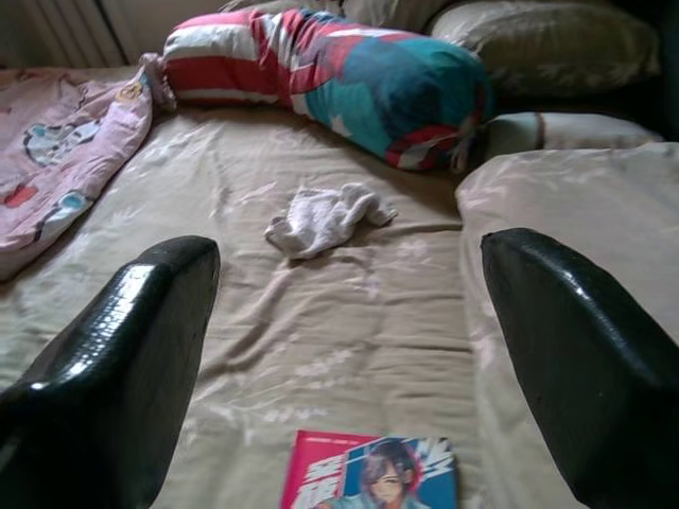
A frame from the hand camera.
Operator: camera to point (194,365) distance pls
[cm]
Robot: It's 9.0 cm away.
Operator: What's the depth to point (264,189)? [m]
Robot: Looks like 0.756 m.
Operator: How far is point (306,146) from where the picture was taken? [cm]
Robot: I'd estimate 83.8 cm.
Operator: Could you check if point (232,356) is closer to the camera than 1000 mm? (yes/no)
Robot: Yes.
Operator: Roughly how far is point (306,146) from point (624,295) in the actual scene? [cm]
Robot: Just about 80.7 cm.
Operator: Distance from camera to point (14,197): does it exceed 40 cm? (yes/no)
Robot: Yes.
